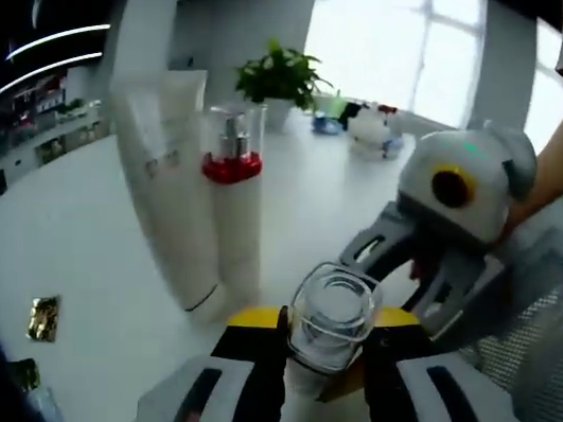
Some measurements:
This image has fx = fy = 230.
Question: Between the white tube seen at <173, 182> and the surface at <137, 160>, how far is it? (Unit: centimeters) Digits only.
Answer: 3

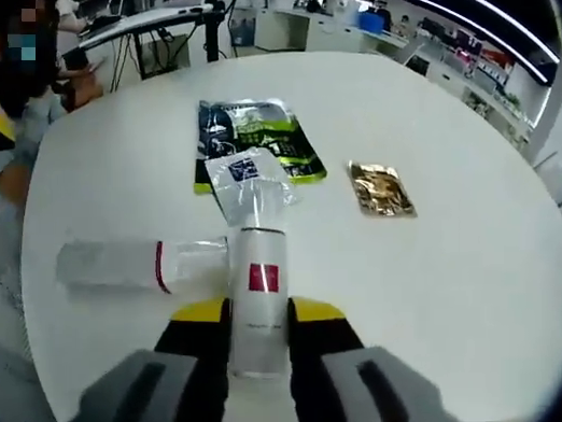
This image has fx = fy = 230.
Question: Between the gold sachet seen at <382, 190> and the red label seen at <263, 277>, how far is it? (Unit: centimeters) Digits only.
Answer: 15

